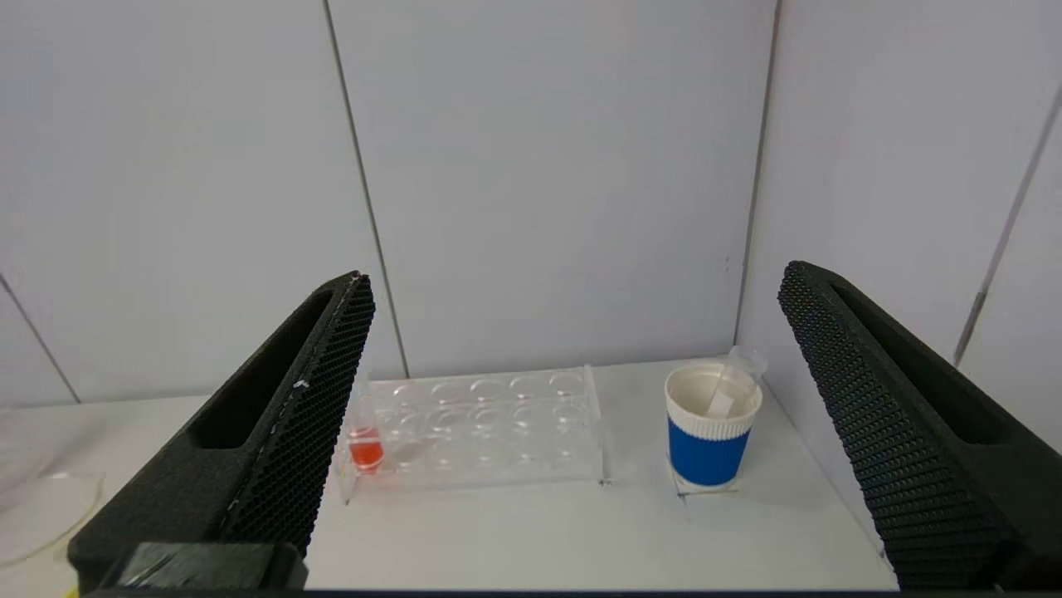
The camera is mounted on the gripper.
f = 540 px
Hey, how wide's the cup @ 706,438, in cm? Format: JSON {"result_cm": 6.5}
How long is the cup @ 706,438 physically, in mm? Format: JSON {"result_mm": 105}
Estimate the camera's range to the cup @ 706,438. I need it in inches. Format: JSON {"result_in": 16.9}
